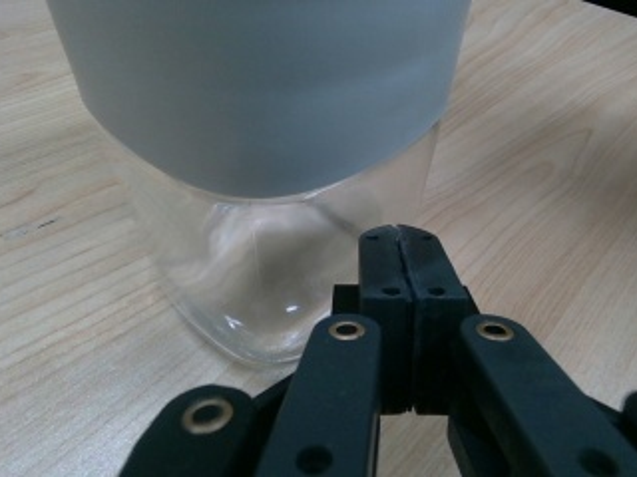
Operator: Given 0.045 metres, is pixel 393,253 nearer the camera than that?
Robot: no
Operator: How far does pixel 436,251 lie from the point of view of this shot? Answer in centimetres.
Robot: 10.1
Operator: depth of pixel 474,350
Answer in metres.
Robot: 0.067
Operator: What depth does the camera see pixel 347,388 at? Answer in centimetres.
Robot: 6.0
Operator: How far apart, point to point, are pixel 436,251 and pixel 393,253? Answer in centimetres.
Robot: 1.0
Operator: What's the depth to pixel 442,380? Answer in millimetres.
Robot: 83
